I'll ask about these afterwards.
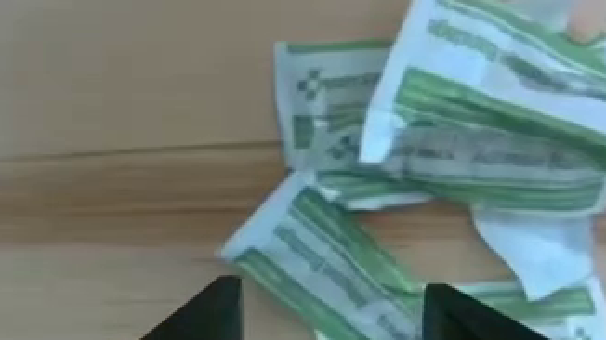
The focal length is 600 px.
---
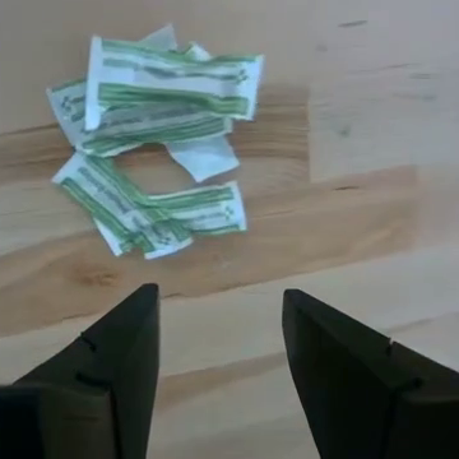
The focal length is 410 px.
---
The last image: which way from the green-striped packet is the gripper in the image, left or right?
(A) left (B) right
B
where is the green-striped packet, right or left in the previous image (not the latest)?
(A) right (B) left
A
